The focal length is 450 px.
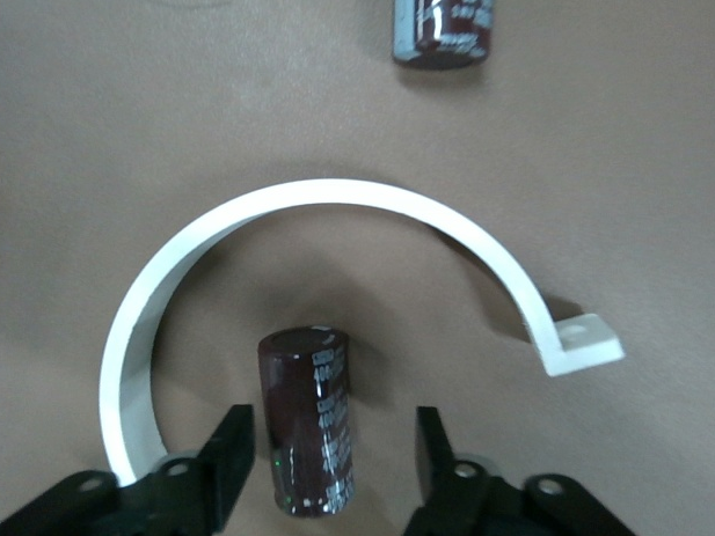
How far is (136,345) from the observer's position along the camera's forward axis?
0.155 m

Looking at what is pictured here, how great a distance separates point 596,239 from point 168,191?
15.4cm

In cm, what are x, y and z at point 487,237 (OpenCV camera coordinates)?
(4.0, -0.9, 13.8)

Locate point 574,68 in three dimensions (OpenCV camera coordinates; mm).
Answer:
(73, -67, 150)

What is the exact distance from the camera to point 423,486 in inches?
5.47

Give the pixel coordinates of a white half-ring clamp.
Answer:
[335,200]

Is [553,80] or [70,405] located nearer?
[553,80]

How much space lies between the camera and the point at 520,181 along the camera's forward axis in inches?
6.20

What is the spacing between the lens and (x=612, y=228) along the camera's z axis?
0.160 metres

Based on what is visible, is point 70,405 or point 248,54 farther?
point 70,405

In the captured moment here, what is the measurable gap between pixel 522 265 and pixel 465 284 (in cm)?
2.2

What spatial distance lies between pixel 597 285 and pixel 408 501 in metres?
0.114

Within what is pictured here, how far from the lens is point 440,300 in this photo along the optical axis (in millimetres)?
166

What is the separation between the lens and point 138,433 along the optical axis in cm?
16.2

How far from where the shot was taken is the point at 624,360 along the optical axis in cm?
16.9

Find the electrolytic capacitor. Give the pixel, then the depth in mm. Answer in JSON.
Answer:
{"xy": [309, 418], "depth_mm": 149}

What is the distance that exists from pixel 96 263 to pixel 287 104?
91mm

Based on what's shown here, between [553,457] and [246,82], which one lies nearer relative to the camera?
[246,82]

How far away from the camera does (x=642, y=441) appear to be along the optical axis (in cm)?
17.5
